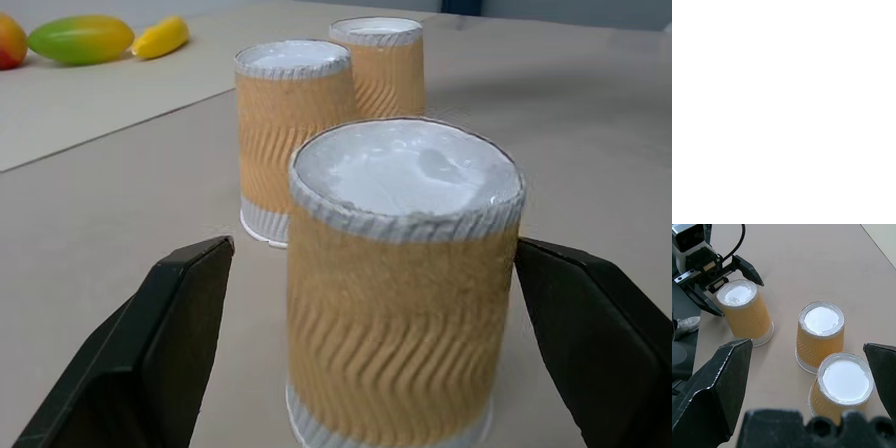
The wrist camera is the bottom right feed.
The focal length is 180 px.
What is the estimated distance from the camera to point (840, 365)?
0.185 metres

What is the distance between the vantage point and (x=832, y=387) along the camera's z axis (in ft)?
0.571

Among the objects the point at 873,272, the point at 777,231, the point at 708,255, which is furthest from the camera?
the point at 777,231

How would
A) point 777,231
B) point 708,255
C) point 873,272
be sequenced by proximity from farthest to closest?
1. point 777,231
2. point 873,272
3. point 708,255

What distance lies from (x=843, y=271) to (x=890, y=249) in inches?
6.16

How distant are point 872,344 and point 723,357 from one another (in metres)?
0.076

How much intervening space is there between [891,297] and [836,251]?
0.192m

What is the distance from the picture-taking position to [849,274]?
15.54 inches

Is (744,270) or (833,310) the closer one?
(833,310)

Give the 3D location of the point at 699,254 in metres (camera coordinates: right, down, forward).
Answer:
(-0.132, -0.127, 0.294)

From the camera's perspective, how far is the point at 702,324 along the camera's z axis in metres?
0.340

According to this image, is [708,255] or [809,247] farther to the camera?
[809,247]

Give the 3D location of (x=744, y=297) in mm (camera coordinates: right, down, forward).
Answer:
(-53, -52, 250)

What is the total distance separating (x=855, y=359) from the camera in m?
0.186

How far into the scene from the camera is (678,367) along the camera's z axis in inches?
17.28

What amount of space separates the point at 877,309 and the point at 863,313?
3.0 cm

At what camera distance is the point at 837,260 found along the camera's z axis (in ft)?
1.408

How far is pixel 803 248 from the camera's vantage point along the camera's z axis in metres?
0.469

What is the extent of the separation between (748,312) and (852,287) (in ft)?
0.762

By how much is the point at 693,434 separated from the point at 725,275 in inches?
12.51

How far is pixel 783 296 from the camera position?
370 mm

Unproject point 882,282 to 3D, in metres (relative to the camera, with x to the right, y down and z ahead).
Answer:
(0.207, -0.112, 0.371)

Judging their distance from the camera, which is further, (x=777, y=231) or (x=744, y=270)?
(x=777, y=231)
